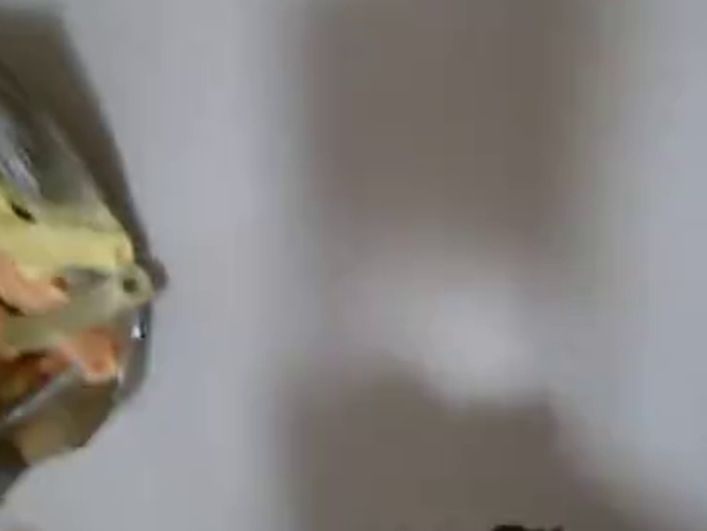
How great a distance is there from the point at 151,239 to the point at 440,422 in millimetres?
71

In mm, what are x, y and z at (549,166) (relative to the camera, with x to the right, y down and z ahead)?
(26, -13, 143)

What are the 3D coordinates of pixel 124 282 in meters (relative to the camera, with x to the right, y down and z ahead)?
(-0.042, 0.003, 0.193)

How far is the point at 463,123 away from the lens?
5.90 inches

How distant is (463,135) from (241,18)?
0.046 metres

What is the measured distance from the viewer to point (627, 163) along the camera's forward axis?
134mm

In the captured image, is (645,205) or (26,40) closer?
(645,205)

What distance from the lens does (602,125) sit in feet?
0.443

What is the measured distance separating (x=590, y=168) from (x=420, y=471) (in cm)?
6.6

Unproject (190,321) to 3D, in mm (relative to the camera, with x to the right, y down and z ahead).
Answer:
(-32, 11, 208)

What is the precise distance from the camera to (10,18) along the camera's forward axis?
220 mm

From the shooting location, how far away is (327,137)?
0.168 meters

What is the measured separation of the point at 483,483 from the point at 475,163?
5.4 centimetres

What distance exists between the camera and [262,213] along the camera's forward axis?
0.184 metres

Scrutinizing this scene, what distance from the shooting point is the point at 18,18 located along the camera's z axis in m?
0.218

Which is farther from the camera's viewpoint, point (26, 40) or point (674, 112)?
point (26, 40)

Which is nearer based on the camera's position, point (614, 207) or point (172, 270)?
point (614, 207)

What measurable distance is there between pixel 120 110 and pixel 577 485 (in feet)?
0.363

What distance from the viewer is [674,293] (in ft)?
0.448

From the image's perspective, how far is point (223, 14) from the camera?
175 millimetres

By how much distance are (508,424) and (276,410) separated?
5.3 cm
